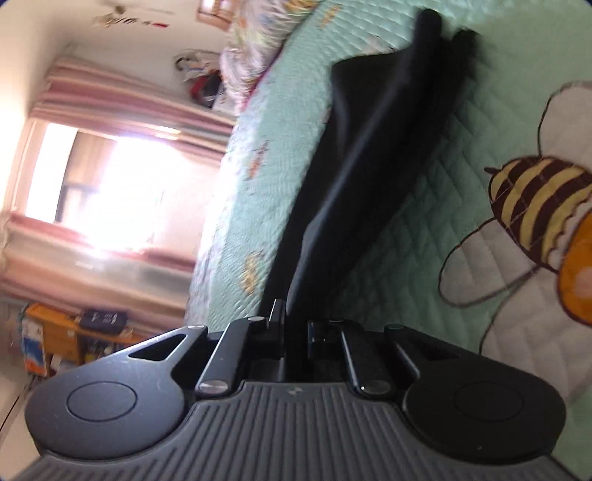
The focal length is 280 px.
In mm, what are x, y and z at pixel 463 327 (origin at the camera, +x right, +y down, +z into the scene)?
(84, 43, 117)

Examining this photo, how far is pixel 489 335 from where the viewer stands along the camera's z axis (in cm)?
10.2

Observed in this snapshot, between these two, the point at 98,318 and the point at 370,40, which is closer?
the point at 370,40

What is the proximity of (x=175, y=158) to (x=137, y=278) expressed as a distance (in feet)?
3.555

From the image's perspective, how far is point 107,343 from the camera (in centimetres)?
179.8

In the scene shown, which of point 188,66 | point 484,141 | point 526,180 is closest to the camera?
point 526,180

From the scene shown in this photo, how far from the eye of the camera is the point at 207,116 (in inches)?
82.05

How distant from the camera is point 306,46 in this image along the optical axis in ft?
1.692

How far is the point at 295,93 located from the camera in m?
0.494

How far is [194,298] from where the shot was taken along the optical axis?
49.00 inches

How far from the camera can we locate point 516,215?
101 mm

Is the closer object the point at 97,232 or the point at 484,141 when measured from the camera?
the point at 484,141

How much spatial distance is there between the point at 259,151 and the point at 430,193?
0.556 metres

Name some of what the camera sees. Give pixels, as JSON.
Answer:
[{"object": "large bee", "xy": [537, 207]}]

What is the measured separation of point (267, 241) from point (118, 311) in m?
2.275

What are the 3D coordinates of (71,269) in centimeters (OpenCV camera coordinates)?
(-199.7, 23.7, 181.7)

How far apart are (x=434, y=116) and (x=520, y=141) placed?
7.3 centimetres

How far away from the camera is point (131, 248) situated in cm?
204.7
